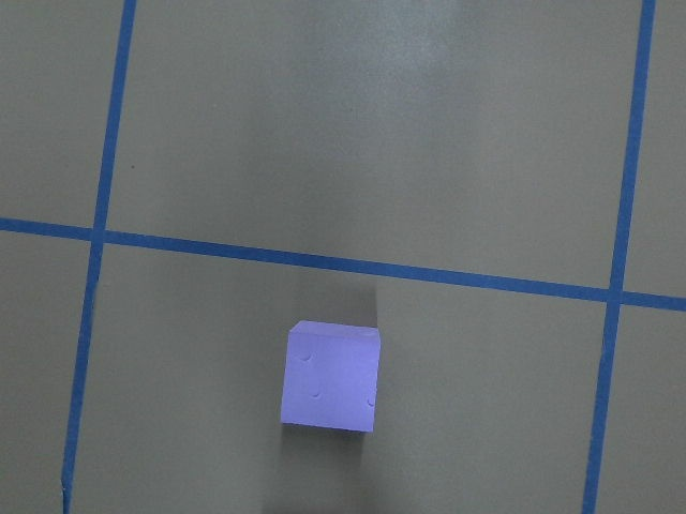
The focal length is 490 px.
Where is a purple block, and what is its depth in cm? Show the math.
Pixel: (332, 359)
Endpoints: (285, 371), (375, 380)
Size in pixels = √((375 − 285)² + (380 − 371)²) = 90 px
True size ≈ 6.0 cm
Distance from the camera = focal length × true size ÷ size in pixels = 490 × 6.0 ÷ 90 = 32.7 cm
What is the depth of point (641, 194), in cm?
37.6
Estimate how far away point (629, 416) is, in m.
0.375
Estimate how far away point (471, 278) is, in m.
0.380
